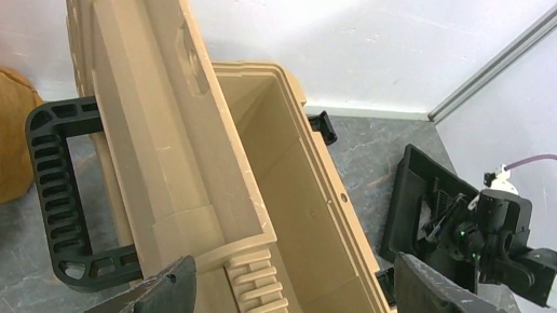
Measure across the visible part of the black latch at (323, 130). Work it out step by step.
Actual span: about 4.8 cm
Edge pixels: (317, 115), (330, 144)
Apparent span = sqrt((330 - 317)^2 + (144 - 115)^2) = 32 px
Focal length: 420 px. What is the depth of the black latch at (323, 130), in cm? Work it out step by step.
Distance from the camera = focal length * actual span / apparent span = 420 * 4.8 / 32 = 63.0 cm
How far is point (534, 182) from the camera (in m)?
0.896
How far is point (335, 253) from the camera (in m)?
0.552
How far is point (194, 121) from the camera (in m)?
0.213
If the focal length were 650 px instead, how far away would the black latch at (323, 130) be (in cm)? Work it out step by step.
Distance from the camera = focal length * actual span / apparent span = 650 * 4.8 / 32 = 97.5 cm
